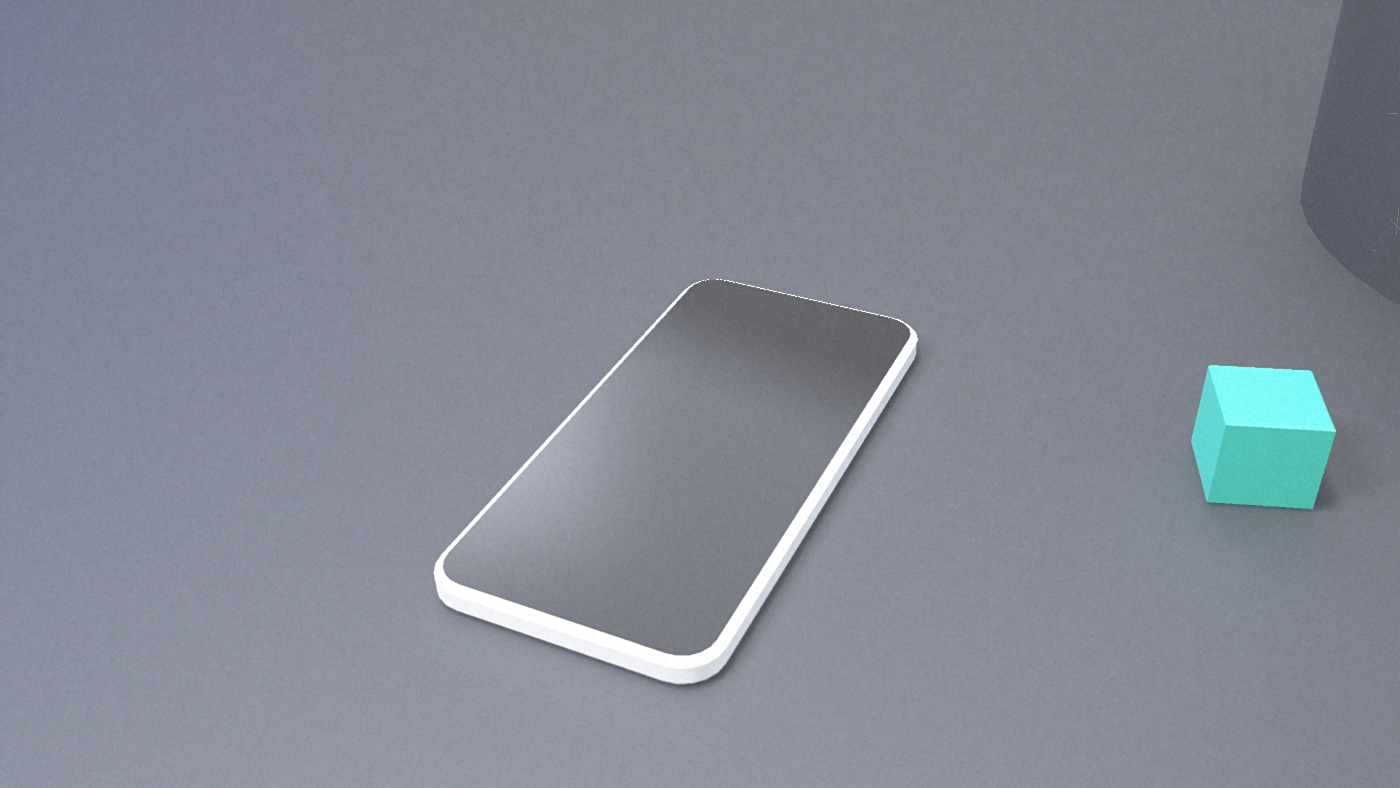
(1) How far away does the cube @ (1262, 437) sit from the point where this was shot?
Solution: approx. 358mm
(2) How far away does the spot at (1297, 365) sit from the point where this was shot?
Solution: approx. 424mm
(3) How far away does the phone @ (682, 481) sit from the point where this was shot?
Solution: approx. 370mm
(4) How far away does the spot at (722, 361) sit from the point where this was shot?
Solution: approx. 416mm
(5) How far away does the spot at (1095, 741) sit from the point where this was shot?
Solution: approx. 308mm
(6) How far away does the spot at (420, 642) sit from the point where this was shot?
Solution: approx. 335mm
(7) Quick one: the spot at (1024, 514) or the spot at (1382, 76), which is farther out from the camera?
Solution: the spot at (1382, 76)
